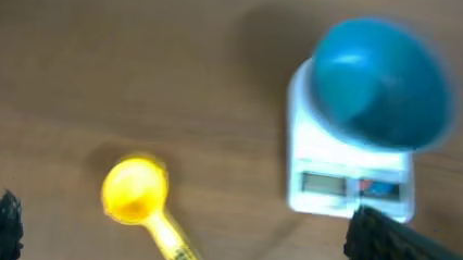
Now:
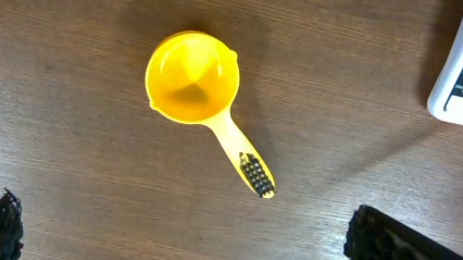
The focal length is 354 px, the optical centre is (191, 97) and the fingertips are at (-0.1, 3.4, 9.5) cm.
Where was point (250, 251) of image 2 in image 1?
out of view
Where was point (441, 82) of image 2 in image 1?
[289, 183]
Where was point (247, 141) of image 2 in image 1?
[177, 236]
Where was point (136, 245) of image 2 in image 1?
out of view
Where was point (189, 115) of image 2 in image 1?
[132, 217]
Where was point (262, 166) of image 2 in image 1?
[191, 257]
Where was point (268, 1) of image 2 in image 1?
[180, 145]
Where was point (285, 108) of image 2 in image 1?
[200, 212]
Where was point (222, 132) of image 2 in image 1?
[157, 226]
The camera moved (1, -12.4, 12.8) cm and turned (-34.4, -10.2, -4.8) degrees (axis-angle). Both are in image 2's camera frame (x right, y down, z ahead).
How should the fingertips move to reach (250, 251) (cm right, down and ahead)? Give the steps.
Match in image 1: out of view, so can't triangulate
Estimated depth ≈ 30.7 cm
Right of the camera ≈ 5.2 cm
Down from the camera ≈ 13.5 cm
From the fingertips = (right, down, depth) − fingertips = (5.2, 13.5, 30.7) − (-0.1, 3.4, 9.5) = (5.3, 10.1, 21.2) cm
Between the fingers? no
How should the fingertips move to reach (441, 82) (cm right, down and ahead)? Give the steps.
Match in image 1: (289, 183)
Lens distortion: small
With the camera's turn undone = (289, 183) rotated by (34.4, 10.2, 4.8) degrees = (369, -27)
Parallax in y = -27 − 82 = -109 px
Pixels from centre = -27 − 97 = -124 px
Depth = (focal length × move down − pixels from centre × move ahead) / parallax = (354 × (-12.4) − (-124) × 12.8) / (-109) = (-4389.6 − (-1587.2)) / (-109) = -2802.4 / (-109) = 25.7 cm
Right of the camera ≈ 18.4 cm
Down from the camera ≈ -1.1 cm
From the fingertips = (right, down, depth) − fingertips = (18.4, -1.1, 25.7) − (-0.1, 3.4, 9.5) = (18.5, -4.5, 16.2) cm
Between the fingers? no
